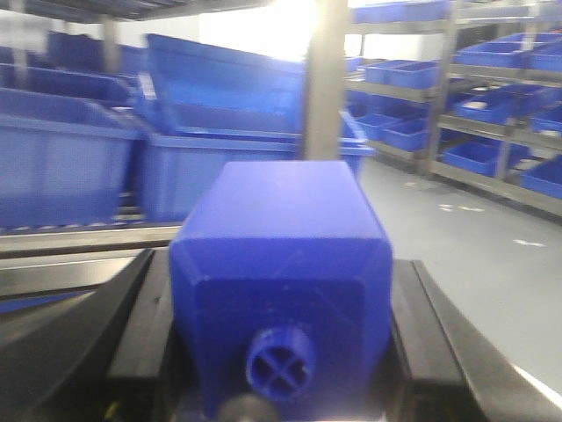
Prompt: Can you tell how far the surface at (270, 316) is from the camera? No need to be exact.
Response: about 0.08 meters

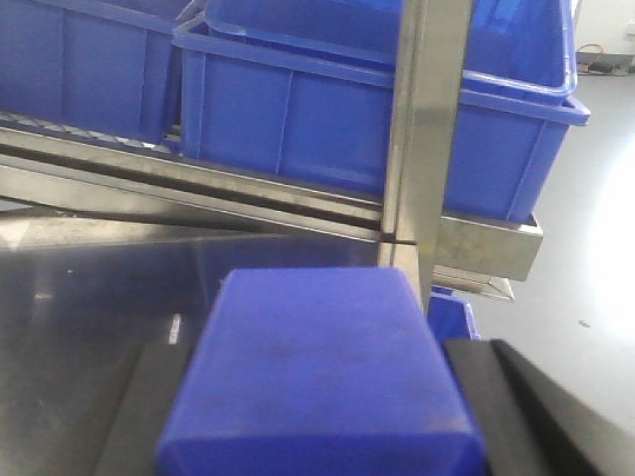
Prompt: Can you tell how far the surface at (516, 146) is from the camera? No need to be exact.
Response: about 0.67 meters

